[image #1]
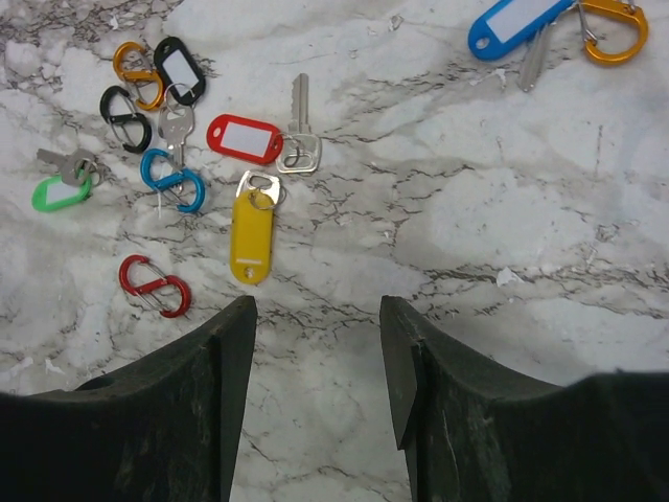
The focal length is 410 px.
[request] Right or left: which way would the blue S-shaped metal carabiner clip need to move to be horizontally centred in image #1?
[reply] right
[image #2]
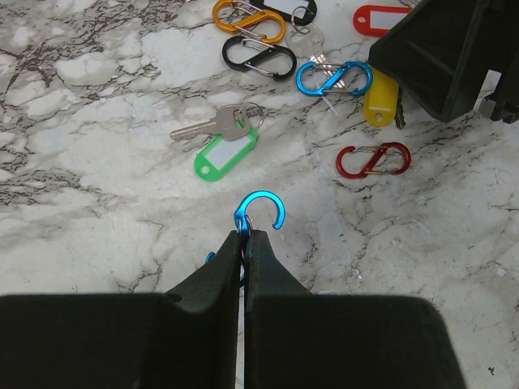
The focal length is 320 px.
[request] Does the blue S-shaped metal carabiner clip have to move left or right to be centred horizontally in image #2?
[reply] left
